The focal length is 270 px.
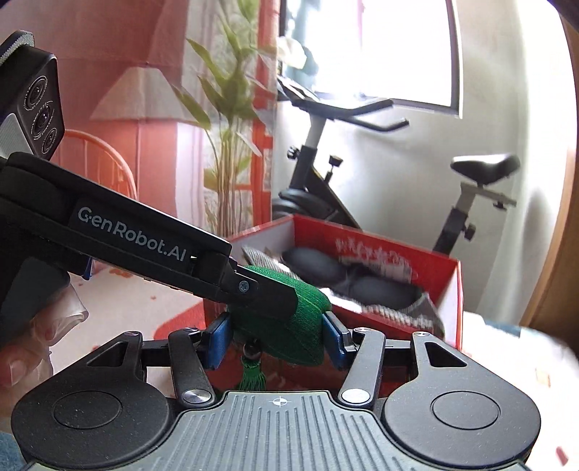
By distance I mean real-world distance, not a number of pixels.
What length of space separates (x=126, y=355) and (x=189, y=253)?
0.144 ft

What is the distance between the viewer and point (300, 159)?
3.216 feet

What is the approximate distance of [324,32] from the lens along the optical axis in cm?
112.9

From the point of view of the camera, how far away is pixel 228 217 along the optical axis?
2.671ft

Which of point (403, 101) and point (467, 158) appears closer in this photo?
point (467, 158)

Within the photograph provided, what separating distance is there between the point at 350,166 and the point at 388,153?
0.195 meters

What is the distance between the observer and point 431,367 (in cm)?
6.9

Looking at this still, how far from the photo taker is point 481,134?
0.783 m

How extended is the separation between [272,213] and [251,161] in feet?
1.007

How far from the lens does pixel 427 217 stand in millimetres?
1023

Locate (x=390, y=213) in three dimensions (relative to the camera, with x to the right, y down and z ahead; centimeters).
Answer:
(49.5, -17.6, 111.5)

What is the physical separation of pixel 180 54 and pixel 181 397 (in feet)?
2.285

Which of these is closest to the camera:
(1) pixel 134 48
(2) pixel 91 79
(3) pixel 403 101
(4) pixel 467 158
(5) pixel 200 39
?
(2) pixel 91 79

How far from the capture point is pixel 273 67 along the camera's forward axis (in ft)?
2.472

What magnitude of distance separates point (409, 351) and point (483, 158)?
824mm

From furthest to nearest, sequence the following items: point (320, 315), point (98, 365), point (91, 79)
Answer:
point (91, 79) > point (320, 315) > point (98, 365)

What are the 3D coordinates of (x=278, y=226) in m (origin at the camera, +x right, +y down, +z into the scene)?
(0.001, -0.046, 0.461)

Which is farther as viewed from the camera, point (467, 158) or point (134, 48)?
point (467, 158)

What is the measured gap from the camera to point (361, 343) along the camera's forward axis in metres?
0.095

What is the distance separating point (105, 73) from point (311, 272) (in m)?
0.551

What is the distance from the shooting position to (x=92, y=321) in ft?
1.161

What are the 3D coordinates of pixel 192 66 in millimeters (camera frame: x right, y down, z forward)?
(-212, -462, 526)

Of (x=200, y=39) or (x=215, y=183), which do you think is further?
(x=215, y=183)
